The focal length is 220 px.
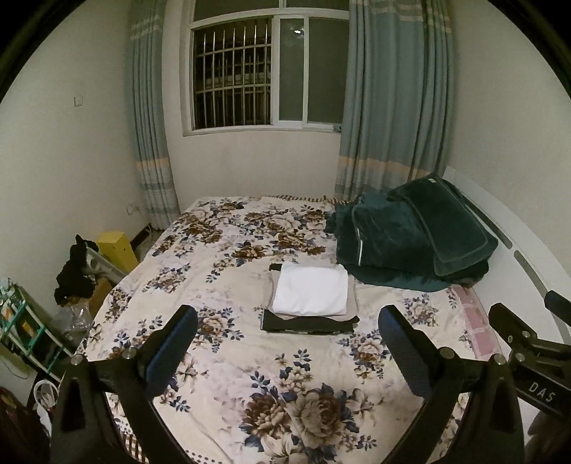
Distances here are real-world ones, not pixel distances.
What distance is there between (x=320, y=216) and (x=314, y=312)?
794 mm

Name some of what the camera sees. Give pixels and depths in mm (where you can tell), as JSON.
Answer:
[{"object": "green rack", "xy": [21, 321]}, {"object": "pillow", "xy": [410, 239], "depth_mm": 876}, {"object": "white garment", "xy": [311, 289], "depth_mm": 662}, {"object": "floral bedspread", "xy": [228, 250], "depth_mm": 1089}, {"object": "yellow box", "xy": [118, 250], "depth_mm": 1387}, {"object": "barred window", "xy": [268, 71]}]

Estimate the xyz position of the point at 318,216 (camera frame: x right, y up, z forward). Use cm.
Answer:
(21.5, 15.8, 131.9)

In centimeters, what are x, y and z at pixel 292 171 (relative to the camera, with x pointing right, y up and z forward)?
(7.1, 55.7, 165.3)

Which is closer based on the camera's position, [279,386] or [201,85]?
[279,386]

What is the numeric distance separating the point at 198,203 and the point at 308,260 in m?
0.975

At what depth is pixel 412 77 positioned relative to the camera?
984 mm

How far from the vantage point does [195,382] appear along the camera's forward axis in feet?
1.803

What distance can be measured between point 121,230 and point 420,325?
2.404 metres

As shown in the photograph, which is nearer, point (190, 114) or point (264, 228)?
point (264, 228)

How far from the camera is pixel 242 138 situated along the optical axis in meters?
1.569

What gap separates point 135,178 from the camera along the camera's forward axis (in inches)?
69.49

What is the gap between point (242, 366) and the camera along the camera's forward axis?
61.6cm

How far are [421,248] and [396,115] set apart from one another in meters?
1.005

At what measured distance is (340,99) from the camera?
1.367 meters

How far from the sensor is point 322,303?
0.637m

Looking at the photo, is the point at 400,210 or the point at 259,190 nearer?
the point at 400,210

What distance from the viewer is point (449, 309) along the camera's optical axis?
2.475 ft
